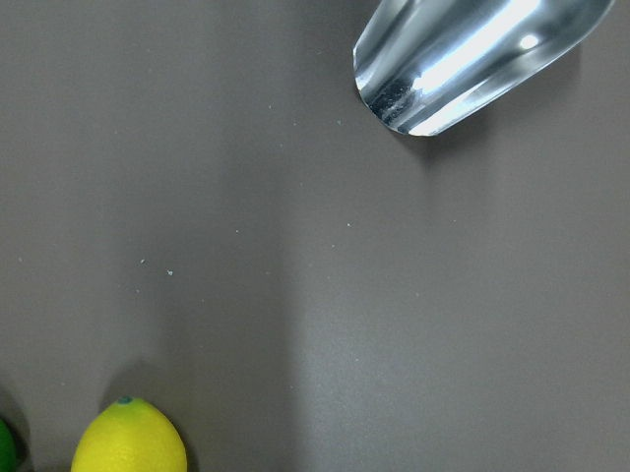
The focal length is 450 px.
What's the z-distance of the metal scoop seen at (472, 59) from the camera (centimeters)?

25.3 centimeters

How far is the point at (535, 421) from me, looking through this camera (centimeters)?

29.4 centimeters

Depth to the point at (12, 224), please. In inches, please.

11.9 inches

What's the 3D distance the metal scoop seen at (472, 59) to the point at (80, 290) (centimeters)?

28.4 centimeters

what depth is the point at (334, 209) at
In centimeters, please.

28.8 centimeters

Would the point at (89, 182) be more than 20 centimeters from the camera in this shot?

yes

